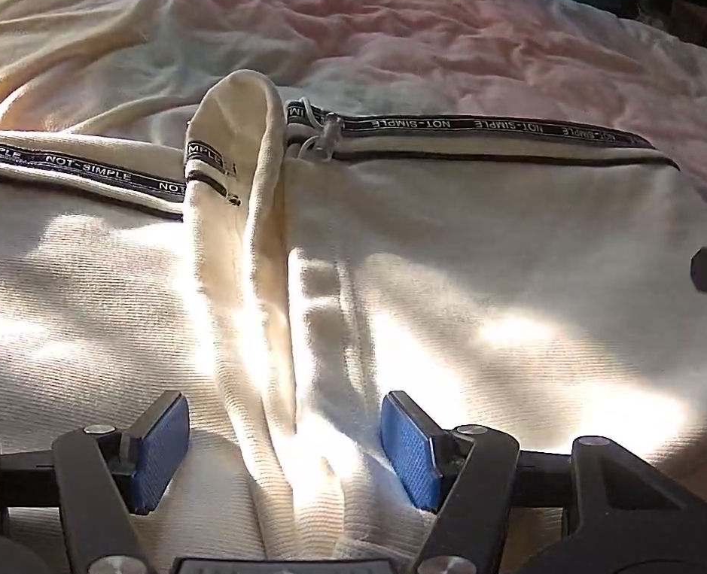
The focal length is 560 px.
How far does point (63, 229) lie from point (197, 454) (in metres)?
0.117

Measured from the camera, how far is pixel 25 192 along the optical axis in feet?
0.681

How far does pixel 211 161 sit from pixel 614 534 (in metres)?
0.221

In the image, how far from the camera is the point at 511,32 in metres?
0.510

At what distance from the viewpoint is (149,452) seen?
10.3cm

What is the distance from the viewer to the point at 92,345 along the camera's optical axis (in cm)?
15.6

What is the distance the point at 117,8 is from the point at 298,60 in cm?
14.8

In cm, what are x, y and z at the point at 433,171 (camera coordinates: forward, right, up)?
(27.7, 4.1, 5.7)

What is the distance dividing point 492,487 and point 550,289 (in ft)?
0.512

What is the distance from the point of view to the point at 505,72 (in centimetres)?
45.8

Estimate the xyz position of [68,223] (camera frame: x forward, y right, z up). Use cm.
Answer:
(20.4, -11.3, 2.5)

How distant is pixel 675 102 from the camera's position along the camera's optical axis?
50.4cm

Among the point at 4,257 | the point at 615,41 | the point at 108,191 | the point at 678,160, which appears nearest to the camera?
the point at 4,257

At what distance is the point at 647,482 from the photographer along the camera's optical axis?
3.28 inches

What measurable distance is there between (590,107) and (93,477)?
0.486 metres

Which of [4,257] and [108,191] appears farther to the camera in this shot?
[108,191]

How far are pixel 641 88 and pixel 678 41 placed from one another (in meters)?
0.272

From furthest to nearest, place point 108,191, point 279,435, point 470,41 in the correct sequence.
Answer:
point 470,41
point 108,191
point 279,435

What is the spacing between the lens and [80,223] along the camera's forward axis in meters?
0.207

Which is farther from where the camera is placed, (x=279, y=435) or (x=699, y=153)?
(x=699, y=153)

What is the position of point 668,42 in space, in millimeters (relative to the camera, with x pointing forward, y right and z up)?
(635, 444, 325)

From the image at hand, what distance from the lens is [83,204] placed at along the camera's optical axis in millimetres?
217

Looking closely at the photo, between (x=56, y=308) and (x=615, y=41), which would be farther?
(x=615, y=41)
